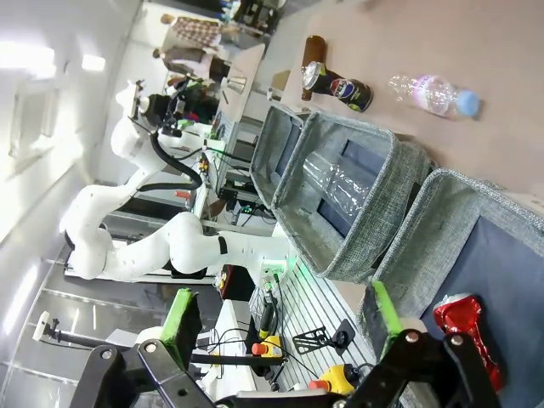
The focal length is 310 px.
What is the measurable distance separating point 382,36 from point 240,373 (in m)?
1.12

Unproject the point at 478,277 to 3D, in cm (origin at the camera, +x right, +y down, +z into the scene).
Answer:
(23.5, 7.7, 29.3)

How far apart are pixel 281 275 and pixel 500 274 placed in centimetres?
80.5

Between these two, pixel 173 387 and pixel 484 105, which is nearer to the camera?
pixel 173 387

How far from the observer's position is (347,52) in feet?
2.19

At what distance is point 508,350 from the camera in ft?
0.76

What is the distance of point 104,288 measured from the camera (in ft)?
12.15

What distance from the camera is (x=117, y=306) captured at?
354.7 centimetres

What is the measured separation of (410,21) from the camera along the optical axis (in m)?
0.47

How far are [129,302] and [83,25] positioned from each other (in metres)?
3.58

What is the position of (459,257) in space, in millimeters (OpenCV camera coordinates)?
(226, 57, 323)

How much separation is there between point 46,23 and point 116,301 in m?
3.42

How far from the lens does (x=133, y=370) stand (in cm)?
8.7

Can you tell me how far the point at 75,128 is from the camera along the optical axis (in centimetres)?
348.5

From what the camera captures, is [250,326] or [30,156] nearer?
[250,326]

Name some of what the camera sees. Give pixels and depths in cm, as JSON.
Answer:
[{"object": "red can", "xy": [467, 323], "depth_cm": 26.8}, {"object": "dark can", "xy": [339, 86], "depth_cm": 54.3}]

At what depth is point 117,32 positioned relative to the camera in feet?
12.38

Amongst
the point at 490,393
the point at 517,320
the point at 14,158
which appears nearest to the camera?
the point at 490,393
